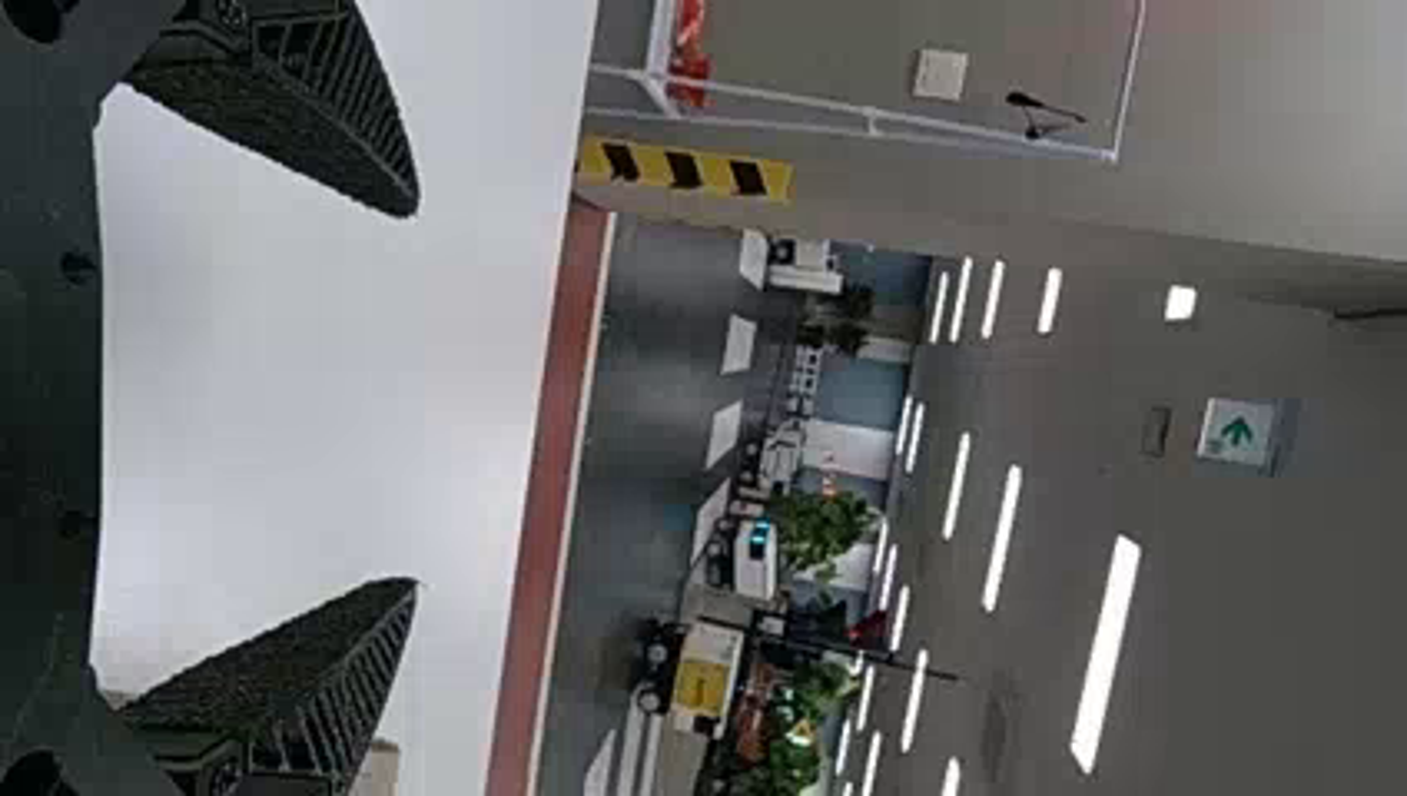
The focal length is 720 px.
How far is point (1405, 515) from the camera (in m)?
2.067
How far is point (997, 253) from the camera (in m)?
2.426
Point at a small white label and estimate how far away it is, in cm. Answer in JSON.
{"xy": [1239, 422], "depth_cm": 264.7}
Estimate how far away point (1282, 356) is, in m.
2.738
